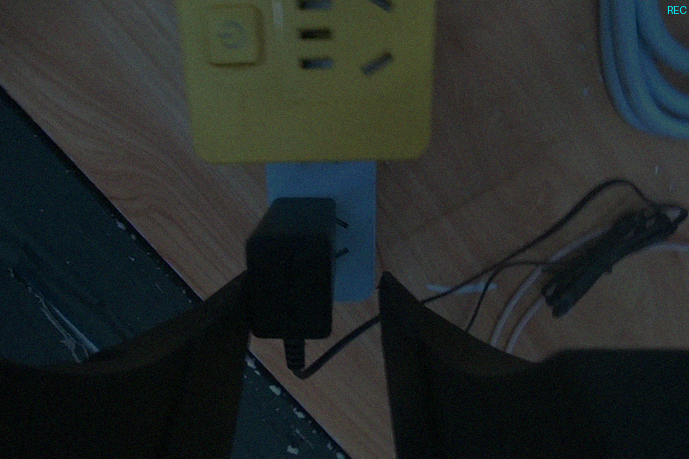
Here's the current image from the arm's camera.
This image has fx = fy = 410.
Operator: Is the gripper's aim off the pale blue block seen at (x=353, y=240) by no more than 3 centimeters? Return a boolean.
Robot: true
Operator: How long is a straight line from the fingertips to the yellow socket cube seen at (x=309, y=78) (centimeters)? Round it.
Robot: The gap from the gripper tips to the yellow socket cube seen at (x=309, y=78) is around 8 centimeters.
